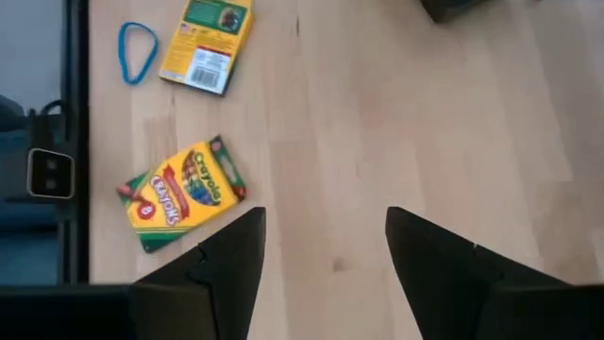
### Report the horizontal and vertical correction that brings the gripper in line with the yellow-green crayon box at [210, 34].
Left 10.4 cm and up 7.4 cm

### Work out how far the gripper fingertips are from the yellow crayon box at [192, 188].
About 21.5 cm

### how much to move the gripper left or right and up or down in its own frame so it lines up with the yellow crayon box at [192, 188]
Left 11.4 cm and down 6.5 cm

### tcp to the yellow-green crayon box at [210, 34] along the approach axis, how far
About 24.9 cm

